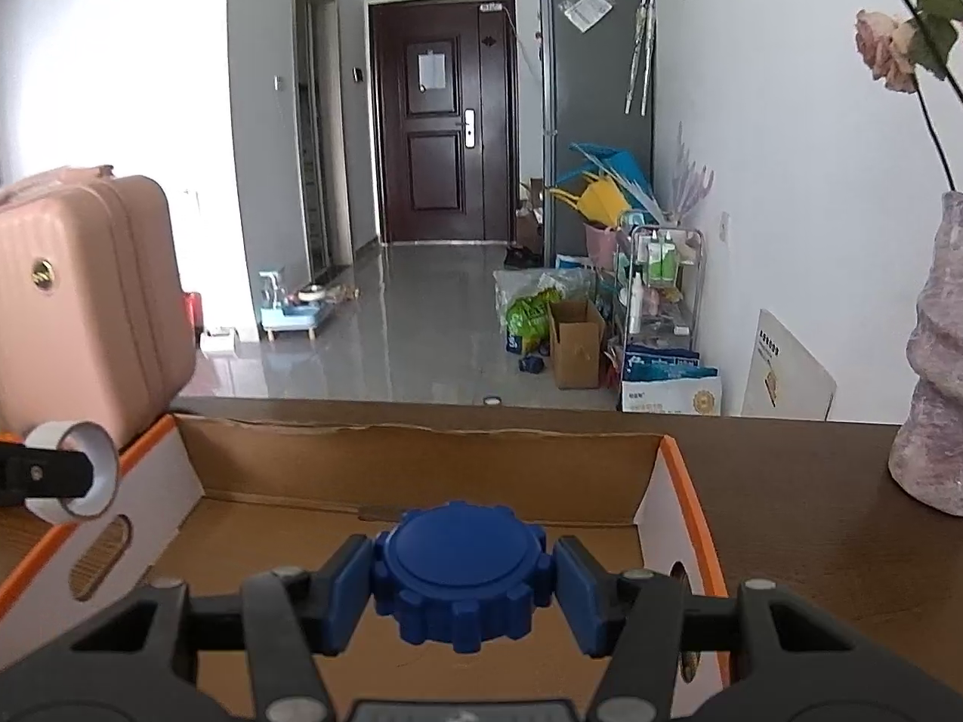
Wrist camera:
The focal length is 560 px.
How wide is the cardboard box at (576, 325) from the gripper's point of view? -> 0.7 feet wide.
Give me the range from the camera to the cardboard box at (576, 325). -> 6.8 feet from the camera.
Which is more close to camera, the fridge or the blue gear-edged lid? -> Looks like the blue gear-edged lid.
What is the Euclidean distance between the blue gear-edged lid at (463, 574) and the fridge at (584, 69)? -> Straight line: 9.4 feet.
